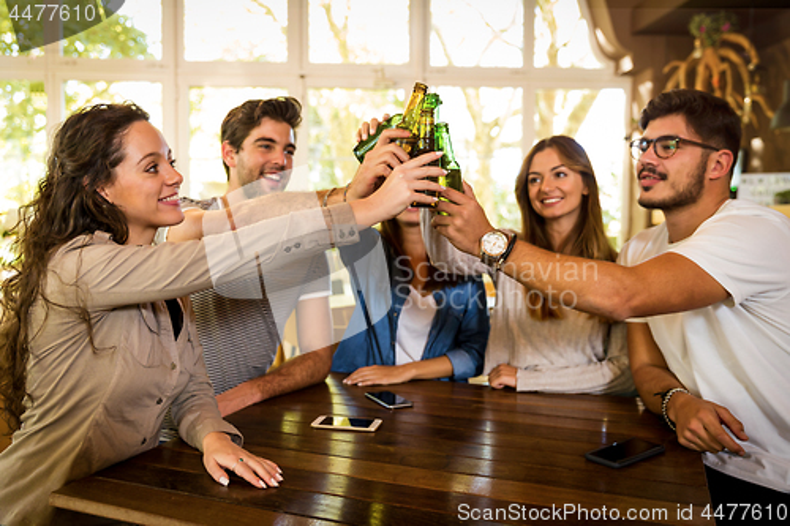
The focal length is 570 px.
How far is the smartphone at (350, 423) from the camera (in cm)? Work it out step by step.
Edges: (312, 421), (379, 426)
Actual span across the view ≈ 15.4 cm
Apparent span = √((379 − 312)² + (426 − 421)²) = 67 px
Distance from the camera = focal length × actual span ÷ apparent span = 570 × 15.4 ÷ 67 = 131.0 cm
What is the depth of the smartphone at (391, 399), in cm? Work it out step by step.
Edges: (368, 392), (408, 407)
Actual span across the view ≈ 11.2 cm
Apparent span = √((408 − 368)² + (407 − 392)²) = 43 px
Distance from the camera = focal length × actual span ÷ apparent span = 570 × 11.2 ÷ 43 = 148.5 cm
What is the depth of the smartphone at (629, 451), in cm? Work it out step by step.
Edges: (584, 455), (664, 448)
Actual span across the view ≈ 16.0 cm
Apparent span = √((664 − 584)² + (455 − 448)²) = 80 px
Distance from the camera = focal length × actual span ÷ apparent span = 570 × 16.0 ÷ 80 = 114.0 cm
